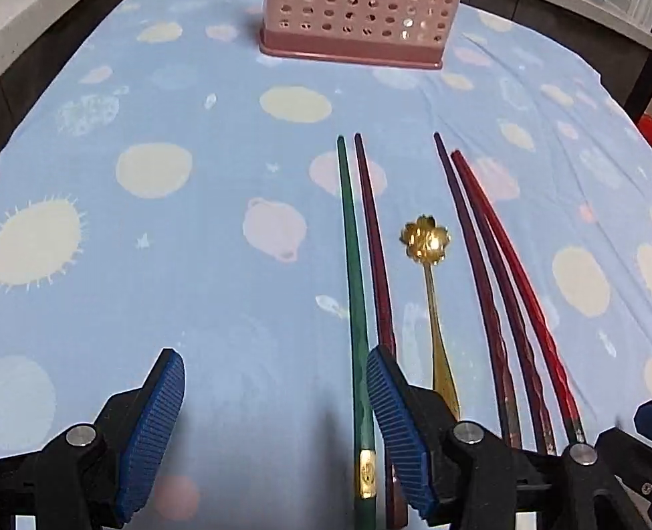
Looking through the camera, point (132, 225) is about 20.6 cm away.
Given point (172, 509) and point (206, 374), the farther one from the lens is point (206, 374).
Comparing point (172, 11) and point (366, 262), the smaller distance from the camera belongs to point (366, 262).
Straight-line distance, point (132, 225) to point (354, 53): 26.0 cm.
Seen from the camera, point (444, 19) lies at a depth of 33.0 cm.
